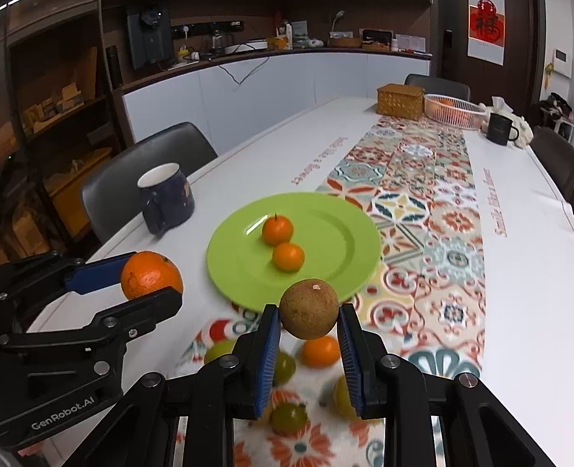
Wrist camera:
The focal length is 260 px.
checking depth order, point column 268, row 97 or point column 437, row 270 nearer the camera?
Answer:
I'd say point column 437, row 270.
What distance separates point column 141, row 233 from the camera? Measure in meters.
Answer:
The depth is 0.421 m.
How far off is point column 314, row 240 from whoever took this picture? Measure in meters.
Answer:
Its depth is about 0.348 m.
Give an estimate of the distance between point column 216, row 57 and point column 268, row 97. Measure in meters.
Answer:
The distance is about 0.426 m.
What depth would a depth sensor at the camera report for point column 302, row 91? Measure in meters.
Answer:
Around 1.749 m.
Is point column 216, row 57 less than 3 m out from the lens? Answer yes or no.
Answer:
yes
